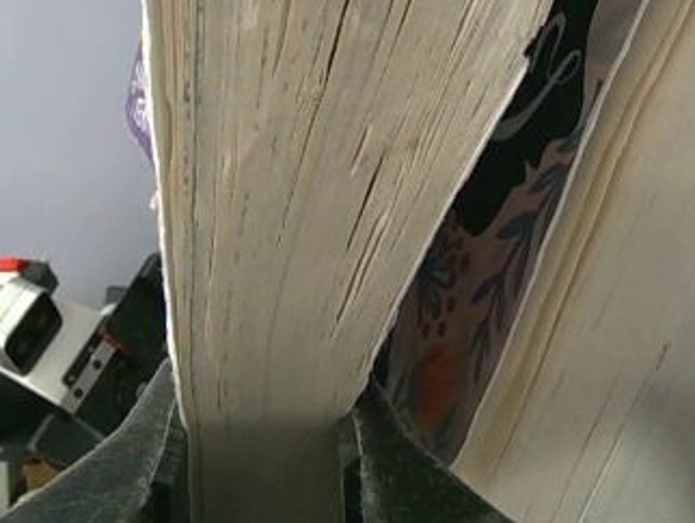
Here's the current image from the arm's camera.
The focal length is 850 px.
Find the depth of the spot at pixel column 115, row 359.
approximately 49.6 centimeters

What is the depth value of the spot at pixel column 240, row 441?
approximately 11.4 centimeters

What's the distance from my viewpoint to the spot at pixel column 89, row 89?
approximately 75.7 centimeters

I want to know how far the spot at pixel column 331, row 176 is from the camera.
approximately 9.7 centimeters

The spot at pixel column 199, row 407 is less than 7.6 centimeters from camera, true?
no

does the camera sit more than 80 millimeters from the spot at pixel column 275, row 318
yes

